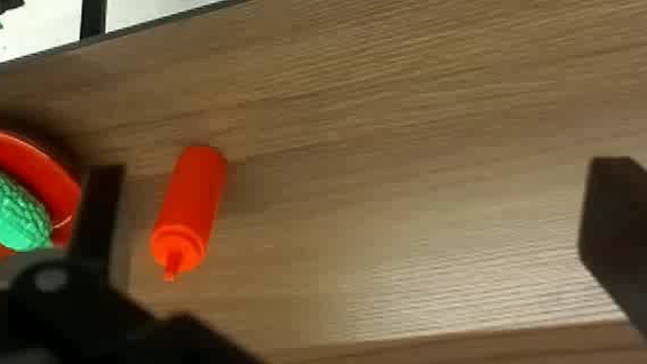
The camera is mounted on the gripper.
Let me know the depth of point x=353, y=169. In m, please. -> Looks like 0.573 m.
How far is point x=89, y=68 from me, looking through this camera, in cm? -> Maybe 54.9 cm.
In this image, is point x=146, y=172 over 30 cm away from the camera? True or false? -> True
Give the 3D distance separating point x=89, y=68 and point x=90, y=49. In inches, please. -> approx 0.5 in
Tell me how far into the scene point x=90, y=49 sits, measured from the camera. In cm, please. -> It's 54.2 cm away.
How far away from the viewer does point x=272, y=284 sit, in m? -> 0.641 m or so.
